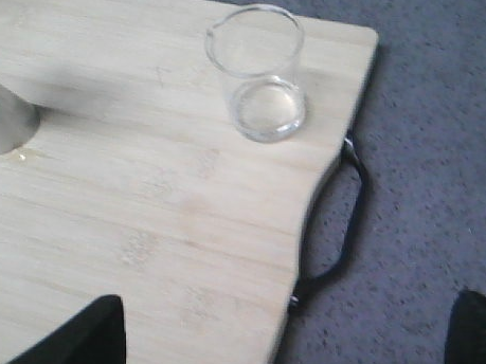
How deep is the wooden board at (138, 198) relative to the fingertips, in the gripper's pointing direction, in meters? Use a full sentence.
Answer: The axial distance from the jaws to the wooden board at (138, 198) is 0.166 meters.
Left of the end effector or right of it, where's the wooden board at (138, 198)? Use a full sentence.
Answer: For alignment with the wooden board at (138, 198), the direction of travel is left.
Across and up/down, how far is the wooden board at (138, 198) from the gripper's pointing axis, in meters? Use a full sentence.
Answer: To center the wooden board at (138, 198) on the tool axis, the gripper moves 0.083 meters to the left and 0.033 meters down.
